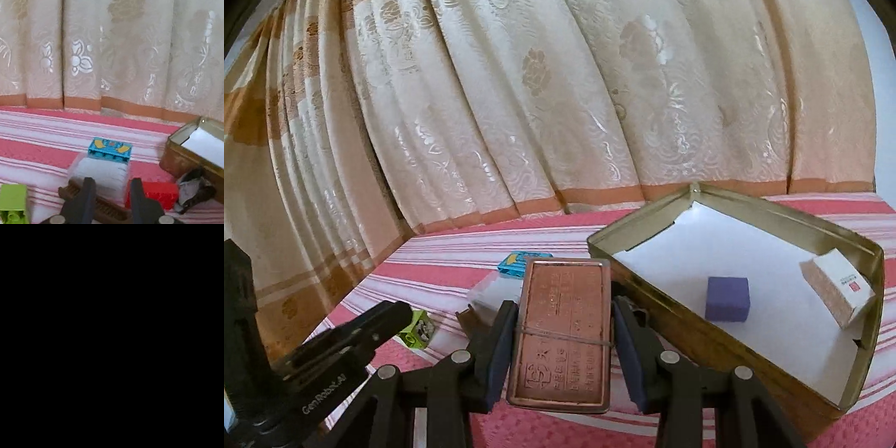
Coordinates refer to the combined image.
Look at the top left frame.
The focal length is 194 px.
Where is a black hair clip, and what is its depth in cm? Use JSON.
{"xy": [194, 194], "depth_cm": 22.5}
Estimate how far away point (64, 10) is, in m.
0.332
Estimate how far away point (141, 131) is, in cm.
42.6
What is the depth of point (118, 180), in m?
0.246
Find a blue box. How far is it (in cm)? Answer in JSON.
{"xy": [109, 150], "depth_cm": 28.6}
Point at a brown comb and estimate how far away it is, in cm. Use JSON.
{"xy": [108, 209], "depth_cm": 20.9}
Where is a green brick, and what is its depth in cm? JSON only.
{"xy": [13, 205], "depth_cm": 17.0}
